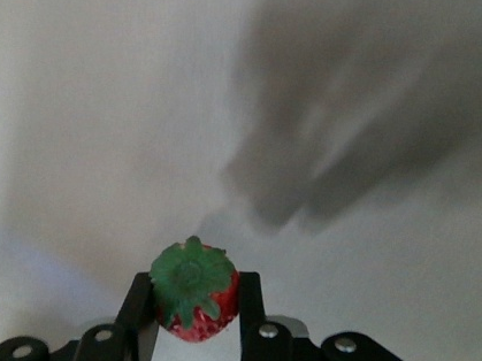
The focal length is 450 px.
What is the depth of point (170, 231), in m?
0.205
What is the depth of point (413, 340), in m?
0.184
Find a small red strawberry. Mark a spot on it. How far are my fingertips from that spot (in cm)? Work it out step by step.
Where the fingertips would meet: pixel (197, 296), depth ≈ 16.4 cm
Small red strawberry: pixel (194, 278), depth ≈ 14.1 cm
Forward = object depth - fingertip depth = 14.1 - 16.4 = -2.3 cm
Right of the fingertips ≈ 0.1 cm
Down from the fingertips ≈ -1.4 cm
Distance = √(forward² + right² + down²) = √((-2.3)² + 0.1² + (-1.4)²) = 2.7 cm
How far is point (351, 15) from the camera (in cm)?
13.5
